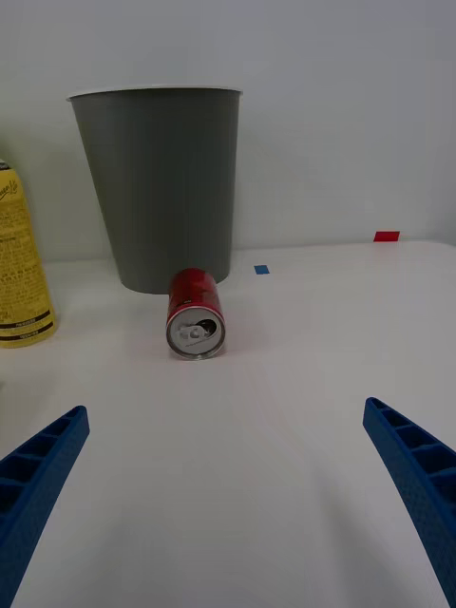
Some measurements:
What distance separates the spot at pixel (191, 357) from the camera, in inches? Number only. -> 13.2
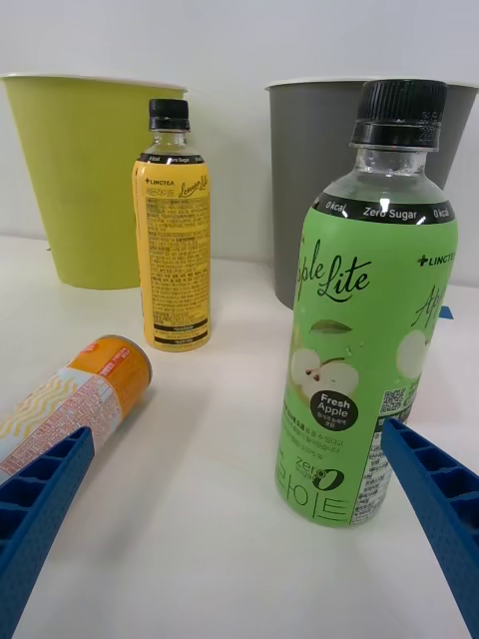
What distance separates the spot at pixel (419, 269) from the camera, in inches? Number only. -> 5.6
